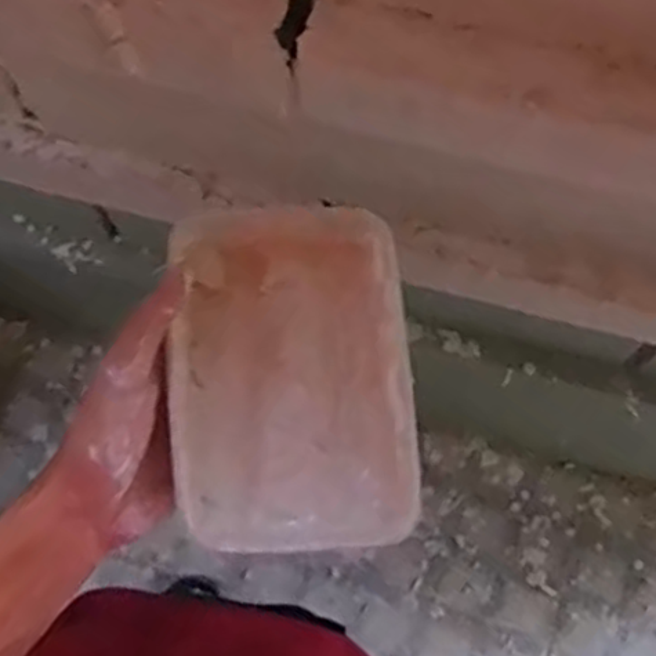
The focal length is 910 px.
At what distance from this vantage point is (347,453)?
0.457m

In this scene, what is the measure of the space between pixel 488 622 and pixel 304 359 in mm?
1134

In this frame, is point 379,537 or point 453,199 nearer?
point 379,537

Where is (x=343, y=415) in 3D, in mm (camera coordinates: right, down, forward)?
(8, 43, 464)

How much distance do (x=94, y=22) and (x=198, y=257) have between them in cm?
20.8

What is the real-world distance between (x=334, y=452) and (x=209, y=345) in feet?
0.283

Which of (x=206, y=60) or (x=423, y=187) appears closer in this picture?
(x=206, y=60)

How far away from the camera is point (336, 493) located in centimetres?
45.7

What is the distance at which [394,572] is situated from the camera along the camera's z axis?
150.9cm

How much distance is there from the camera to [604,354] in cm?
101.5

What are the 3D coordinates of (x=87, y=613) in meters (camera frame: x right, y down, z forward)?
(-0.143, 0.170, 0.556)

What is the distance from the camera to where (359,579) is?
4.944 feet

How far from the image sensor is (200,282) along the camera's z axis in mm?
479

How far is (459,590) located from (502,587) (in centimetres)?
6.9

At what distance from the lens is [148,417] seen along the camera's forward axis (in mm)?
425

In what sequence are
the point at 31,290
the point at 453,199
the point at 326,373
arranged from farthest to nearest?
the point at 31,290
the point at 453,199
the point at 326,373

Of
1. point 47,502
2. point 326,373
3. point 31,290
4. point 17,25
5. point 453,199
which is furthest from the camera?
point 31,290

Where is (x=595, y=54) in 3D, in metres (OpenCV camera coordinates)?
(0.154, -0.158, 0.515)

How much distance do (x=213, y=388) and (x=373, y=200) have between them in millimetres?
359

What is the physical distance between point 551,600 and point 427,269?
874 millimetres

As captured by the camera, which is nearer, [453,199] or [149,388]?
[149,388]

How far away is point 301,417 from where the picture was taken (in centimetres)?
45.6

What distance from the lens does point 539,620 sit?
147.0 cm
